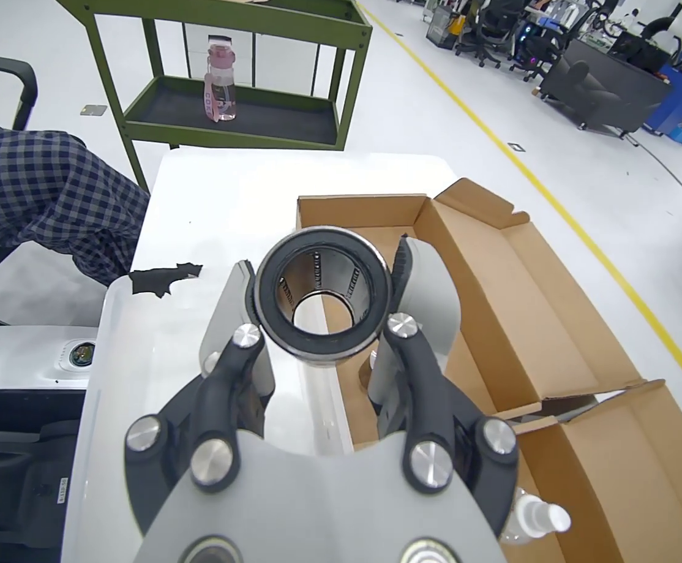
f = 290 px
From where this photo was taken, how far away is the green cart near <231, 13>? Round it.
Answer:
I'd estimate 56 cm.
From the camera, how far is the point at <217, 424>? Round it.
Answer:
7 cm from the camera.
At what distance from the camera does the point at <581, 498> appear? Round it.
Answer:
It's roughly 27 cm from the lens.
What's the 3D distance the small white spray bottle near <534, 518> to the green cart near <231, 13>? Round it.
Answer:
Approximately 90 cm.
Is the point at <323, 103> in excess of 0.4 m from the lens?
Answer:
yep
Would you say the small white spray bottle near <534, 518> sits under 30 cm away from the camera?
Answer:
yep
